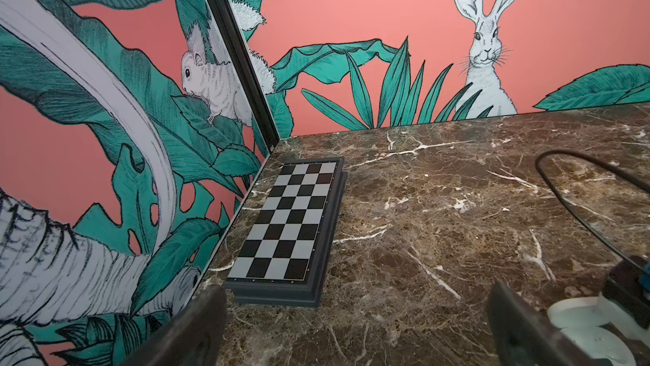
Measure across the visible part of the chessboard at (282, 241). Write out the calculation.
True size ≈ 24.1 cm
Edges: (269, 304), (299, 161)
Apparent size = √((299 - 269)² + (304 - 161)²) = 146 px
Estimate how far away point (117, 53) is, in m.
0.36
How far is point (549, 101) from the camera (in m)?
0.61
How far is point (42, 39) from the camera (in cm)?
28.3
